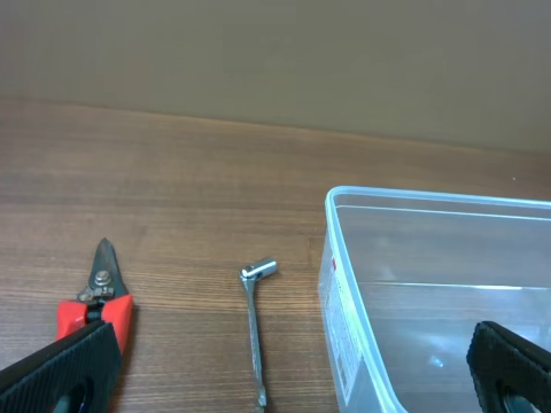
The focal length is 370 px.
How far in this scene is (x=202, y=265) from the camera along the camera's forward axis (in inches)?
13.38

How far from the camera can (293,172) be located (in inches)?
19.55

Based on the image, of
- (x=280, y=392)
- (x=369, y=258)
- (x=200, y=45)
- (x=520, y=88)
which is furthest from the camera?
(x=520, y=88)

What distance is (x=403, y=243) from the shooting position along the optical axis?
0.316 metres

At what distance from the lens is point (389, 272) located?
0.334m

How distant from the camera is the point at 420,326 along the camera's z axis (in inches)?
12.08

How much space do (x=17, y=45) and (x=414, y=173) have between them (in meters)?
0.594

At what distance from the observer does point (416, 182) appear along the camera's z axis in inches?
20.25

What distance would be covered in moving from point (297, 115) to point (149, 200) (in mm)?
299

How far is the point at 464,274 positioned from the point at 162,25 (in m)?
0.498

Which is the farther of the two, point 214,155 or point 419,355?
point 214,155

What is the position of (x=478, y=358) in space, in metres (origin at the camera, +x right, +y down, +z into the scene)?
(0.050, 0.038, 0.088)

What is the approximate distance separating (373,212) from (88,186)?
310 mm

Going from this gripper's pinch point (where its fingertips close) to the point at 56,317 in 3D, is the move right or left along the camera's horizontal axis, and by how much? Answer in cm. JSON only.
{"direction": "left", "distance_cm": 16.5}

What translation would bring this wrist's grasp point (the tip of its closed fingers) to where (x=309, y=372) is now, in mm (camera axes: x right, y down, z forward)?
(20, 85, 171)

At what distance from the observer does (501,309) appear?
33.4 cm

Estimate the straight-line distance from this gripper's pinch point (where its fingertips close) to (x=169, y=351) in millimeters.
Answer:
202

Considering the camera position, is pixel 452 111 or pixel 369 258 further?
pixel 452 111

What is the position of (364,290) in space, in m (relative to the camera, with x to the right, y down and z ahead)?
(0.080, 0.076, 0.331)

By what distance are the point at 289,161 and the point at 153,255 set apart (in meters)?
0.246

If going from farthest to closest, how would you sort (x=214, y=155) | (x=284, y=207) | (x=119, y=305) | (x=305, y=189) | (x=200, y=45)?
1. (x=200, y=45)
2. (x=214, y=155)
3. (x=305, y=189)
4. (x=284, y=207)
5. (x=119, y=305)

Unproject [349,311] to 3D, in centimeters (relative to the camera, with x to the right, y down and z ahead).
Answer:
(4.1, 5.8, 20.2)

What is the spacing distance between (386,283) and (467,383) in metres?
0.102

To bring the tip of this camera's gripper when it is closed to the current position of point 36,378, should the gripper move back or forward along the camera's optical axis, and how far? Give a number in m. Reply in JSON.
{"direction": "back", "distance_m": 0.026}

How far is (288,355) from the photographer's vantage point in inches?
10.84

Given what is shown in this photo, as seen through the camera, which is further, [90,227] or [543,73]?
[543,73]

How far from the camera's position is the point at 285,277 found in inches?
13.39
